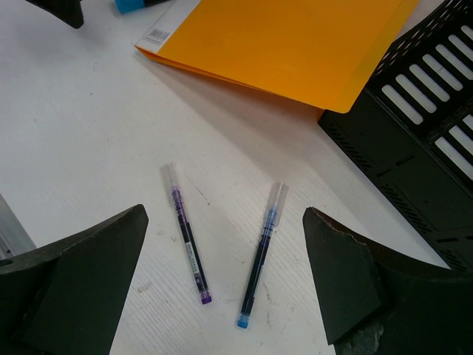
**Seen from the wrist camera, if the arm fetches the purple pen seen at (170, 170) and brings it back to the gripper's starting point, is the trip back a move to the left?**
No

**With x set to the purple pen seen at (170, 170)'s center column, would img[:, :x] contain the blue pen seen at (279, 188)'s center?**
No

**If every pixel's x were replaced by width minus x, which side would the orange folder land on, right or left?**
Left

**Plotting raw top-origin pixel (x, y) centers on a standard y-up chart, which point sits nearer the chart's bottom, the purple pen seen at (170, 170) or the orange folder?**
The orange folder

